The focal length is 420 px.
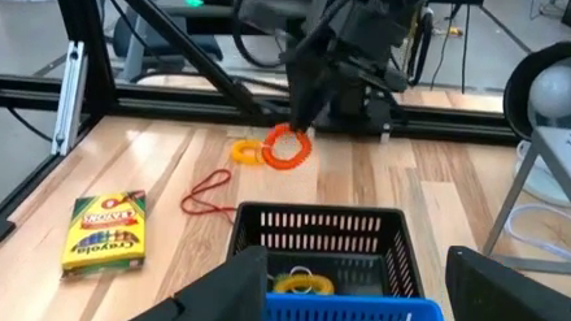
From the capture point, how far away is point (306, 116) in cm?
42.1

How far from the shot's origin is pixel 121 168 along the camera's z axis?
53.5 centimetres

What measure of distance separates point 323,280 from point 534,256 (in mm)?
232

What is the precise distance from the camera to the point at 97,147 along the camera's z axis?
0.573m

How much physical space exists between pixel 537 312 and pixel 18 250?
46.5 centimetres

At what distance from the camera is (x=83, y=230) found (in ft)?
1.400

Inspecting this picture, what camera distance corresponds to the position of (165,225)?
1.476 ft

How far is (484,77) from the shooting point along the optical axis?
2994 mm

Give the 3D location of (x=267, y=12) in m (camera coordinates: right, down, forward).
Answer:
(-0.014, -0.126, 0.369)

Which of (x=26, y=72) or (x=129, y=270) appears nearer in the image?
(x=129, y=270)

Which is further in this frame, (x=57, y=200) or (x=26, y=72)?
(x=26, y=72)

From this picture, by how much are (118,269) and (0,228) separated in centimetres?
13.5

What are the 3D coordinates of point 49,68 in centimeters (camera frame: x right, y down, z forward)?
(-145.7, -56.7, 276.0)

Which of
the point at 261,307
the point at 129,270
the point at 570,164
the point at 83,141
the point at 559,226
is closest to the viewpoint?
the point at 261,307

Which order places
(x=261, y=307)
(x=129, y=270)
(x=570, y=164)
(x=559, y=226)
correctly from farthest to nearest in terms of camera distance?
(x=559, y=226) > (x=129, y=270) > (x=570, y=164) > (x=261, y=307)

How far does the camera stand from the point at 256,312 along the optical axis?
92 mm

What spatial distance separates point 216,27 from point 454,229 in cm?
67.4

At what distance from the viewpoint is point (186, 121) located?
2.098ft

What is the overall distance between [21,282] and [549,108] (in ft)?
1.853

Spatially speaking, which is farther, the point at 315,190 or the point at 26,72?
the point at 26,72

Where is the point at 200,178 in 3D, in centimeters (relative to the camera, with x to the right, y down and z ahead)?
(-10.2, 2.3, 52.0)

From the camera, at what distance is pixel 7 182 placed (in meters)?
1.881

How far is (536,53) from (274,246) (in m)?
0.366
